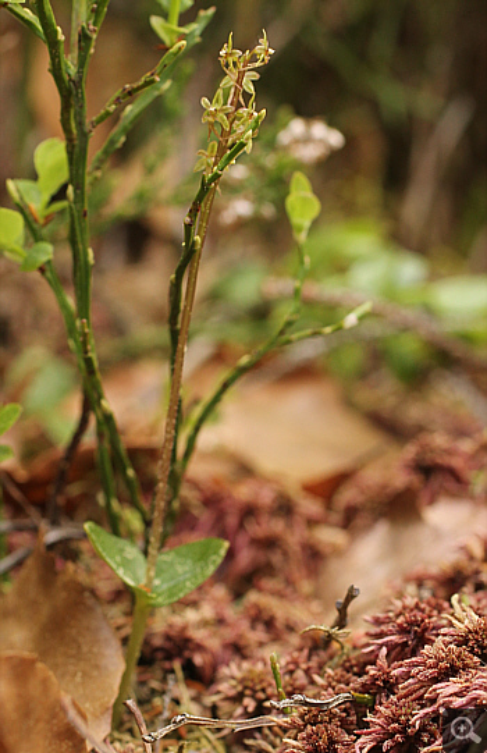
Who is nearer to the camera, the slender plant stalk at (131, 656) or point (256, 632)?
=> The slender plant stalk at (131, 656) is closer.
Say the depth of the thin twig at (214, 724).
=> Depth: 14.3 cm.
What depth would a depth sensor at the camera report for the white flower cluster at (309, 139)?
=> The white flower cluster at (309, 139) sits about 23.6 cm away.
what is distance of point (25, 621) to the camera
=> 16.3 cm.
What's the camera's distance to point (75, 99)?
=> Approximately 15.1 cm.
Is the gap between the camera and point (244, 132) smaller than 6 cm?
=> No
